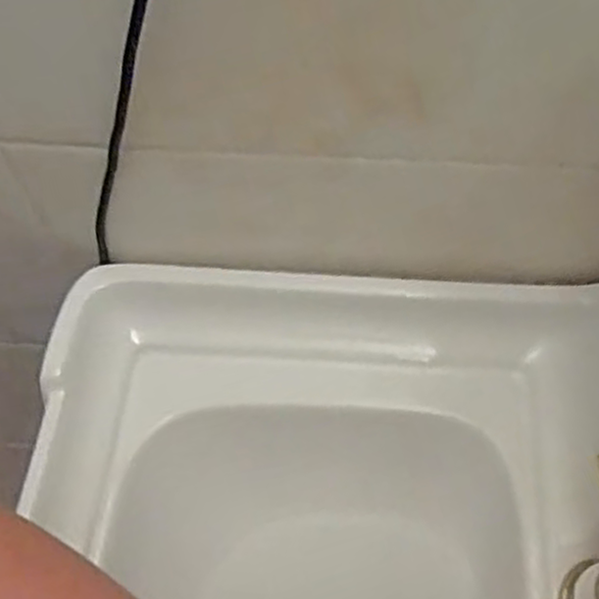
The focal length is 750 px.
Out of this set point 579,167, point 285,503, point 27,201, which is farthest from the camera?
point 285,503

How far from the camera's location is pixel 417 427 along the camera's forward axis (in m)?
0.596

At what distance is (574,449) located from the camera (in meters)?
0.552

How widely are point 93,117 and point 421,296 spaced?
278mm

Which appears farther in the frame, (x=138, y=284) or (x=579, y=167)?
(x=138, y=284)

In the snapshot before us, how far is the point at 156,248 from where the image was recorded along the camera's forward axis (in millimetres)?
603

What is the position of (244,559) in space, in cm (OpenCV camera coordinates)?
(-4.3, 21.5, 63.6)

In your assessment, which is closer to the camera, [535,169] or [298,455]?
[535,169]

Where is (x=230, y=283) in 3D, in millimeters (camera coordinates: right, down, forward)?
(-54, -13, 611)

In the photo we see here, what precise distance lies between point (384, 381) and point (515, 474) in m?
0.124

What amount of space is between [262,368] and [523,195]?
0.822 ft

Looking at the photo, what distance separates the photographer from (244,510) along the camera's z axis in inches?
24.89

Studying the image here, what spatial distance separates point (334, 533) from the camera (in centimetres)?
62.6

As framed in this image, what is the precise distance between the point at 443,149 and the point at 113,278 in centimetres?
28.8

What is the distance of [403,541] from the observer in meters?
0.615

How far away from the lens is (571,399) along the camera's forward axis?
557mm

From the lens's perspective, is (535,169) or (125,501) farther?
(125,501)

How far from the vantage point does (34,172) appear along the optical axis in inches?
21.16

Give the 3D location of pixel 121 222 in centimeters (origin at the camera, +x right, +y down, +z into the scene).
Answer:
(-13.2, -5.9, 57.8)

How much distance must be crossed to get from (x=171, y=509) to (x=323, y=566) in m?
0.133

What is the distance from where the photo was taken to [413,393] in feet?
1.955

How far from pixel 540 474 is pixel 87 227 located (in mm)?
394

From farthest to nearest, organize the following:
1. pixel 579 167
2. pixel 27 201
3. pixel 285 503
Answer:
pixel 285 503 → pixel 27 201 → pixel 579 167
